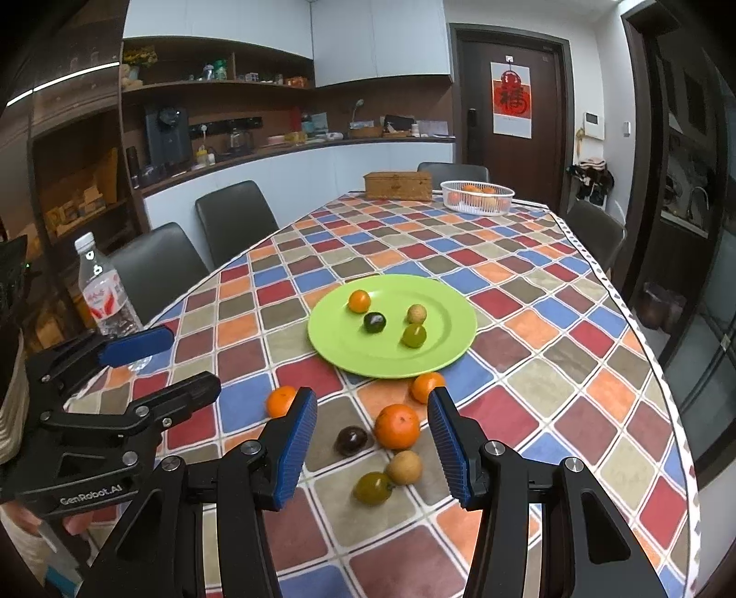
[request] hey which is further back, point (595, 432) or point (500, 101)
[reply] That's point (500, 101).
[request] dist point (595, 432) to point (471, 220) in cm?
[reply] Somewhere around 69.3 cm.
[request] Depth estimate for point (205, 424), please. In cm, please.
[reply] Maybe 25.8 cm.
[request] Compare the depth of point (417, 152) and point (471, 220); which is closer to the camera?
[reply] That would be point (471, 220).
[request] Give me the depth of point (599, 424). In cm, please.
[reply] 21.7 cm from the camera.
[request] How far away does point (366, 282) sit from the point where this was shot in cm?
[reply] Maybe 44.6 cm.
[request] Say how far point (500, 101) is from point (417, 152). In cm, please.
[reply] Estimated: 92.7 cm.
